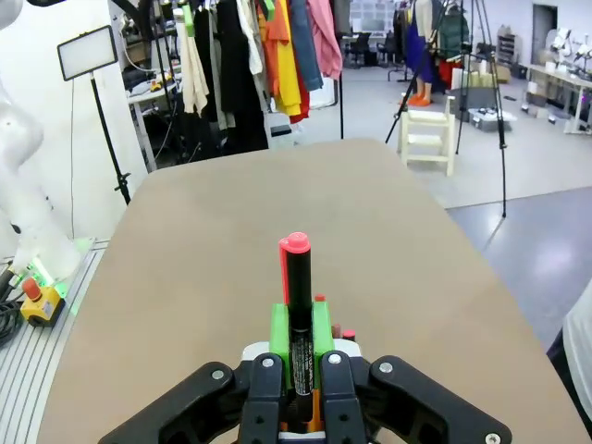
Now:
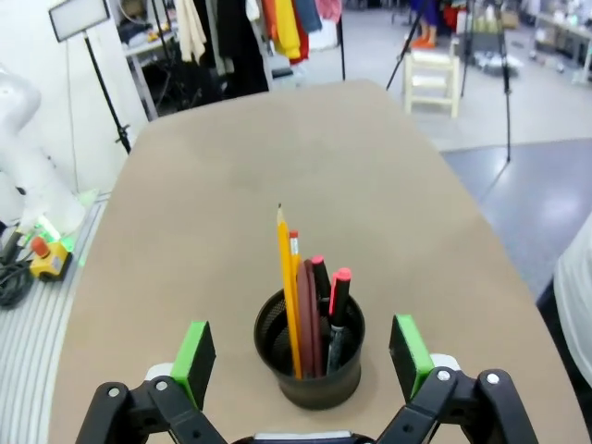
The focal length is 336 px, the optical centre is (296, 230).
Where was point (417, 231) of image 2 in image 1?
[427, 291]
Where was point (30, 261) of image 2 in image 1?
[20, 302]
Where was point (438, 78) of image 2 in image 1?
[434, 135]
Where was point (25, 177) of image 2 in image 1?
[21, 215]
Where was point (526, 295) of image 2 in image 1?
[539, 347]
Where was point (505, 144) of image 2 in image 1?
[501, 200]
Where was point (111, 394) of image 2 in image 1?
on the gripper
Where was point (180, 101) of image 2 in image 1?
[180, 154]
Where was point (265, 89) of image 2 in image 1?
[265, 146]
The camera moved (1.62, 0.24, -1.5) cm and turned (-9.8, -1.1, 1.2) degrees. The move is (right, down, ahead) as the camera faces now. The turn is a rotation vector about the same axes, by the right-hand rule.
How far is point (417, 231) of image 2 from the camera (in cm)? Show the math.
Match in image 1: (427, 291)
Lens distortion: too large to triangulate
Depth by eye ~ 41.7 cm
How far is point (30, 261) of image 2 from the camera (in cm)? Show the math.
Match in image 1: (20, 302)
Lens distortion: too large to triangulate
Depth by eye ~ 64.7 cm
